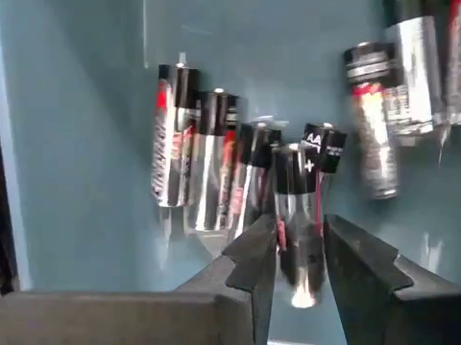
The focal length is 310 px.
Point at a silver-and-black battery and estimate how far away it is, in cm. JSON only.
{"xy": [296, 156], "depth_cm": 9.8}
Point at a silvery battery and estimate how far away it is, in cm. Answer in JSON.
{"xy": [179, 78], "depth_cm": 10.5}
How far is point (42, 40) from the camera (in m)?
0.081
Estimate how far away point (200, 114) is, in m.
0.108
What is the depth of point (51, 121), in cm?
8.5
